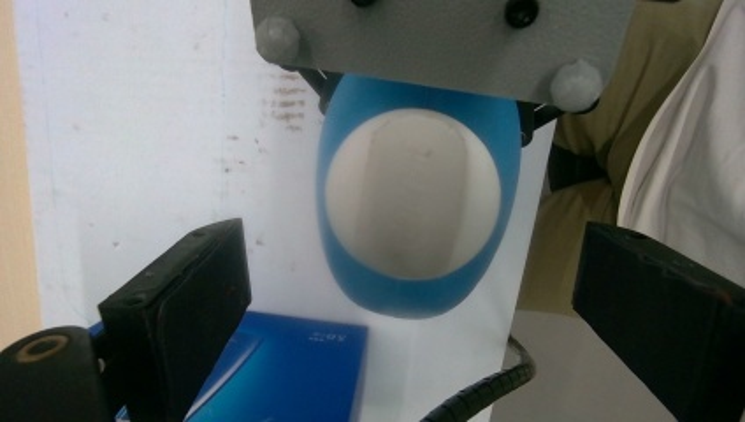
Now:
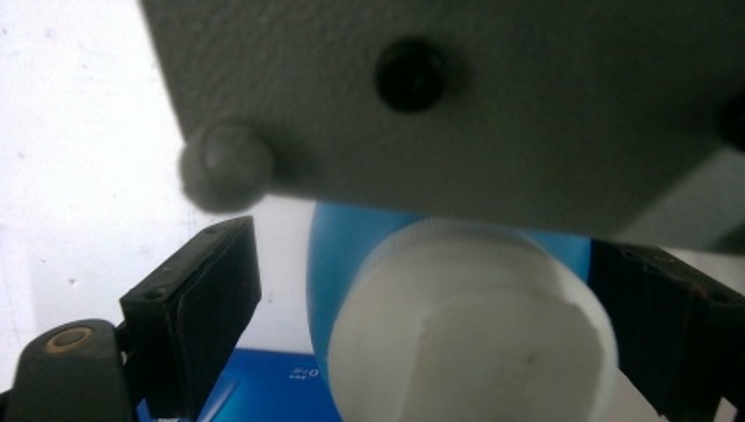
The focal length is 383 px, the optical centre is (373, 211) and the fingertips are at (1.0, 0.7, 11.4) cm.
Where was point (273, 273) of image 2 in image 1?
[296, 243]
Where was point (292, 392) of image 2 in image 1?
[311, 353]
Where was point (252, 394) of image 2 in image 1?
[275, 353]
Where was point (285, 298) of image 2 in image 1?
[305, 265]
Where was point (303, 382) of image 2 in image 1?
[321, 344]
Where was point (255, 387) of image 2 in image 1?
[277, 347]
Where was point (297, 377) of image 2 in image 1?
[316, 339]
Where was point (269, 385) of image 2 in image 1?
[290, 345]
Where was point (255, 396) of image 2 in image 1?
[278, 355]
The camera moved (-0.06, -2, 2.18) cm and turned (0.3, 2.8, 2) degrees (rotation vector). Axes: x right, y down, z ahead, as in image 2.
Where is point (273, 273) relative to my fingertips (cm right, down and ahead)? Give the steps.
Same point in image 1: (296, 243)
Lens distortion: small
Without the rotation = (296, 243) rotated by (-0.3, -2.8, -2) degrees = (277, 248)
Shift in y = 248 - 273 = -25 px
Pixels from centre = 248 - 211 = 37 px
Depth = (focal length · move down - pixels from centre · move ahead) / shift = (383 · (-2) - 37 · 2.18) / (-25) = (-766 - 80.66) / (-25) = -846.66 / (-25) = 33.9 cm
Right of the camera = (x - centre x) · depth / focal length = (273 - 373) · 33.9 / 383 = -8.9 cm
Down from the camera = (y - centre y) · depth / focal length = (273 - 211) · 33.9 / 383 = 5.5 cm
Offset = (right, down, depth) - fingertips = (-8.9, 5.5, 33.9) - (1.0, 0.7, 11.4) = (-9.9, 4.8, 22.5) cm
Would the fingertips close on that exact spot? no
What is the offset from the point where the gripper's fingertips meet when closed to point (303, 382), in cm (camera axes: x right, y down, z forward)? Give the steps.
Same point in image 1: (321, 344)
Lens distortion: small
Without the rotation = (321, 344) rotated by (-0.3, -2.8, -2) degrees = (306, 349)
Shift in y = 349 - 382 = -33 px
Pixels from centre = 349 - 211 = 138 px
Depth = (focal length · move down - pixels from centre · move ahead) / shift = (383 · (-2) - 138 · 2.18) / (-33) = (-766 - 300.84) / (-33) = -1066.84 / (-33) = 32.3 cm
Right of the camera = (x - centre x) · depth / focal length = (303 - 373) · 32.3 / 383 = -5.9 cm
Down from the camera = (y - centre y) · depth / focal length = (382 - 211) · 32.3 / 383 = 14.4 cm
Offset = (right, down, depth) - fingertips = (-5.9, 14.4, 32.3) - (1.0, 0.7, 11.4) = (-6.9, 13.7, 20.9) cm
Would the fingertips close on that exact spot? no
